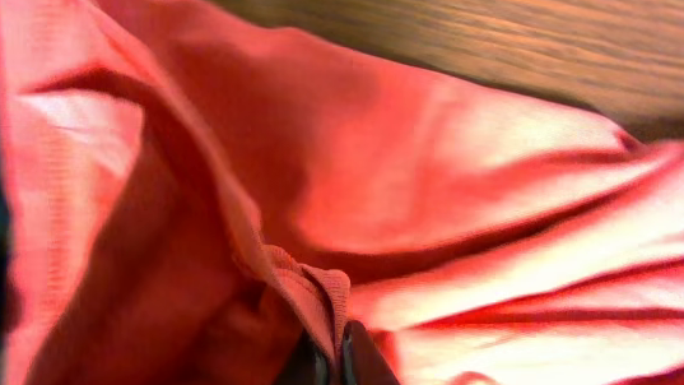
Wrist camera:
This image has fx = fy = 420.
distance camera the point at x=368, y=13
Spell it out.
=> One hundred sixty-eight millimetres.
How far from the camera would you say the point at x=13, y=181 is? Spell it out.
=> One hundred thirty-eight millimetres.
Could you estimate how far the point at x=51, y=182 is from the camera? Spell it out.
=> One hundred thirty-eight millimetres.
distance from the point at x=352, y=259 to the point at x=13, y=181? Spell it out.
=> One hundred twenty-two millimetres.
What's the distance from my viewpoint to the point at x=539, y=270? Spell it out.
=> One hundred sixty-four millimetres.
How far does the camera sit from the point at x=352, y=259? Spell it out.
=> One hundred sixty-one millimetres.
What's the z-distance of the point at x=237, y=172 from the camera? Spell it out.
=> One hundred fifty-two millimetres.
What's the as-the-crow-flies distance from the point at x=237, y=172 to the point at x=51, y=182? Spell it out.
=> Sixty-two millimetres.
